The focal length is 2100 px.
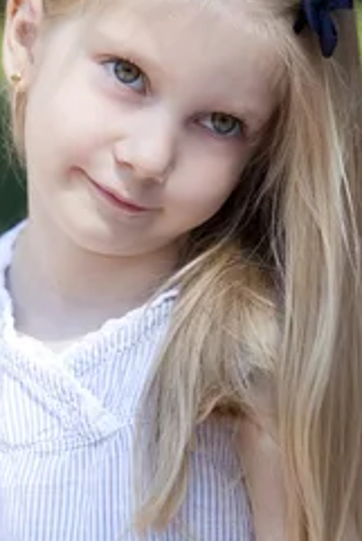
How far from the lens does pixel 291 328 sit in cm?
168

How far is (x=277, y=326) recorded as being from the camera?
1.70 metres

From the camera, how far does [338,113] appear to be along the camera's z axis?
1.72 m

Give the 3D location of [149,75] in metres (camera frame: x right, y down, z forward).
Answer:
(-0.03, -0.16, 1.68)

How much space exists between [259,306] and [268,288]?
34 mm

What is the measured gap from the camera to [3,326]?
1838mm

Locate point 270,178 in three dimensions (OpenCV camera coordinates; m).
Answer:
(0.07, -0.08, 1.74)

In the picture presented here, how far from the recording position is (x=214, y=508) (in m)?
1.71

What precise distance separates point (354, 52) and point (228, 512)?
40 cm

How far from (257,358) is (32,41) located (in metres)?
0.36

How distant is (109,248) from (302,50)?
229 millimetres

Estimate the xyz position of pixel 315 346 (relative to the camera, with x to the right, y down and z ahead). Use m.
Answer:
(0.11, 0.06, 1.67)

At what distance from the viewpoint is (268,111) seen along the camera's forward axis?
5.59 ft

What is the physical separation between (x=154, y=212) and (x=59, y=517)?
263 millimetres

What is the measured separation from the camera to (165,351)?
170cm

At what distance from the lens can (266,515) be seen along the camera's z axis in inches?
66.6

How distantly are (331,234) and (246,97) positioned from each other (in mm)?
132

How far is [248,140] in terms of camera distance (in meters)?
1.72
